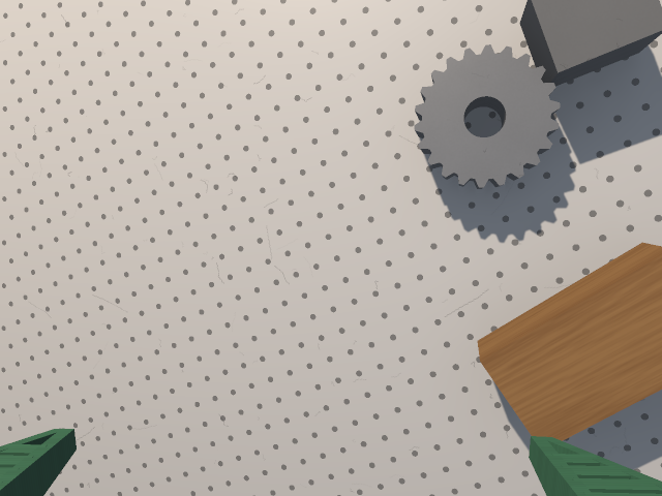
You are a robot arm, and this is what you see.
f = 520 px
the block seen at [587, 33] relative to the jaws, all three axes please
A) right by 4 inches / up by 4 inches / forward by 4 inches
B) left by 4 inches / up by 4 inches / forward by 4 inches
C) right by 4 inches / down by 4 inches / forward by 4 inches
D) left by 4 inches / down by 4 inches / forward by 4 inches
A) right by 4 inches / up by 4 inches / forward by 4 inches
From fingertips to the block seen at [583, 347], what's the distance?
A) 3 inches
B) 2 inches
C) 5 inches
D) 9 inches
C) 5 inches
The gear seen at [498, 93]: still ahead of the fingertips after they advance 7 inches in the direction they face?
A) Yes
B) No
B) No
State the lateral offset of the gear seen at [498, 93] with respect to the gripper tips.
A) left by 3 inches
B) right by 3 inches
B) right by 3 inches
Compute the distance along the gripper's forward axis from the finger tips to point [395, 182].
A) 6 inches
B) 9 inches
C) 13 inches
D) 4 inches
A) 6 inches
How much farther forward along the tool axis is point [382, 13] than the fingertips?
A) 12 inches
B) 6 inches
B) 6 inches
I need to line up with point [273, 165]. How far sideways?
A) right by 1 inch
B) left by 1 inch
B) left by 1 inch
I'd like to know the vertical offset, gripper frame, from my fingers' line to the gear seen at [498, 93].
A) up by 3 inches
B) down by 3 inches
A) up by 3 inches
